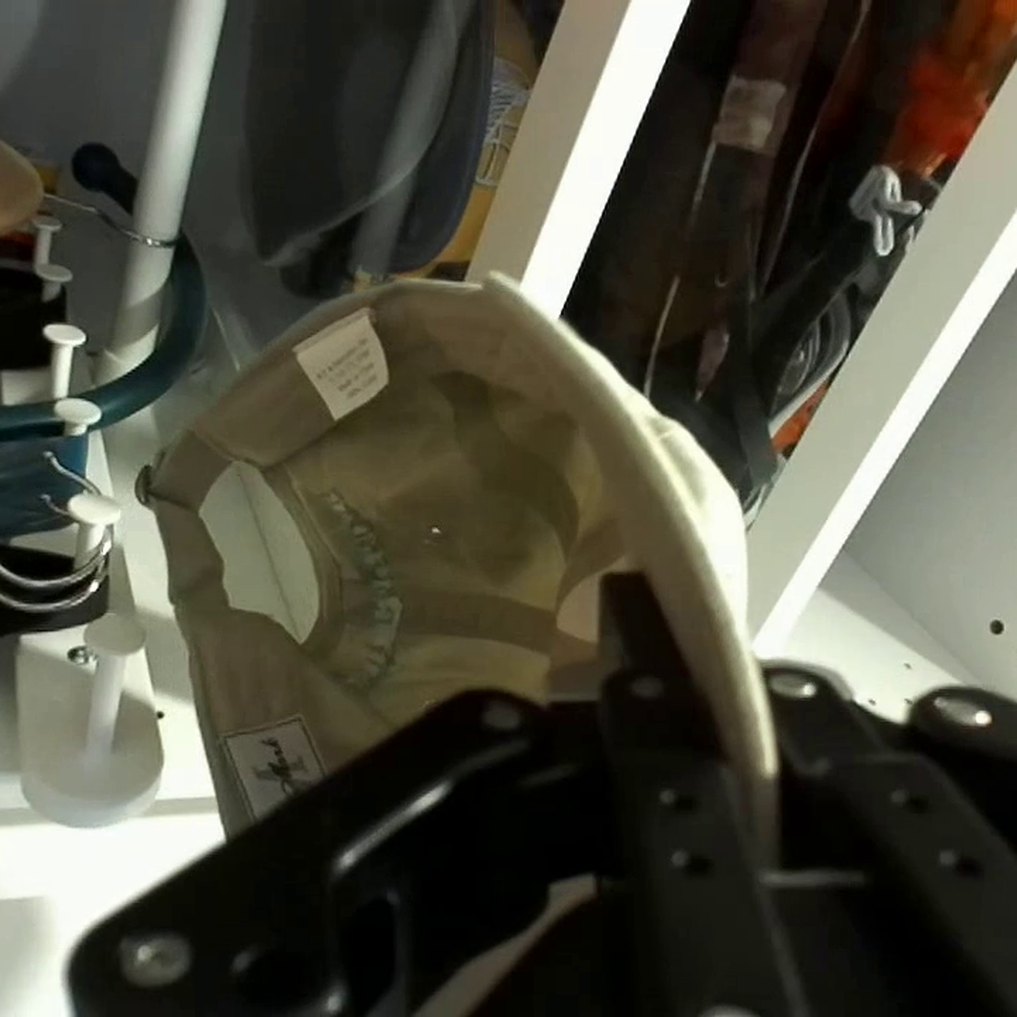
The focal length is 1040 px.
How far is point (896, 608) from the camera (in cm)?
69.8
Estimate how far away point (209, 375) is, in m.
0.636
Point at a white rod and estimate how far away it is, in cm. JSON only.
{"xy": [192, 40], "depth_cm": 52.0}
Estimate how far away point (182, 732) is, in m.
0.404
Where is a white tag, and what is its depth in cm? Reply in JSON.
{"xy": [343, 351], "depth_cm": 19.3}
